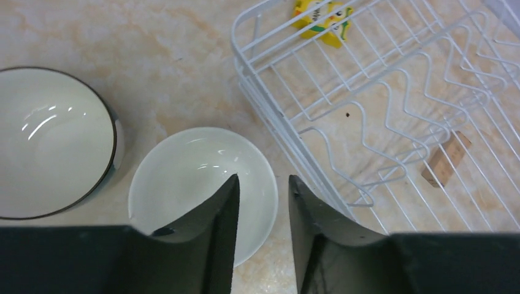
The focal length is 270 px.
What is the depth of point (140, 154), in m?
0.262
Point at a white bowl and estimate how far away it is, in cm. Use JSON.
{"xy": [194, 160], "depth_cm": 24.5}
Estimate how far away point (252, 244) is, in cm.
21.6
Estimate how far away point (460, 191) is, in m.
0.340
